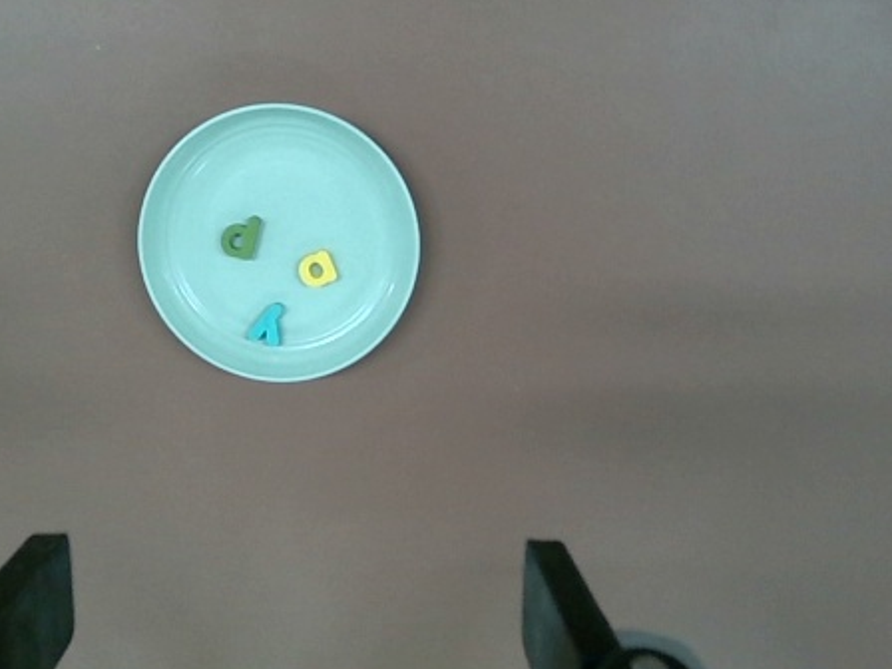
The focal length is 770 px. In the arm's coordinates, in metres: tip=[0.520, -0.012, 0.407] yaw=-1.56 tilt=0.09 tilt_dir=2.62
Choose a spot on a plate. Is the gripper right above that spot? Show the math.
Plate: at (331, 251)
Spot straight below the gripper: (358, 252)
Error right in the image ≈ -0.020 m
Error up in the image ≈ 0.001 m
Image right, in the arm's axes = (cos(yaw), sin(yaw)) = (cos(-1.56), sin(-1.56)) = (0.011, -1.000)
Image up, in the arm's axes = (-sin(yaw), cos(yaw)) = (1.000, 0.011)
Move = error right · image right + error up · image up = -0.020 · (0.011, -1.000) + 0.001 · (1.000, 0.011) = (0.001, 0.020) m
New position = tip + move = (0.520, -0.012) + (0.001, 0.020) = (0.521, 0.008) m
Distance to move = √(0.001² + 0.020²) = 0.02002 m
Lined up (within 0.02 m)? 0.02002 ≥ 0.02, so no
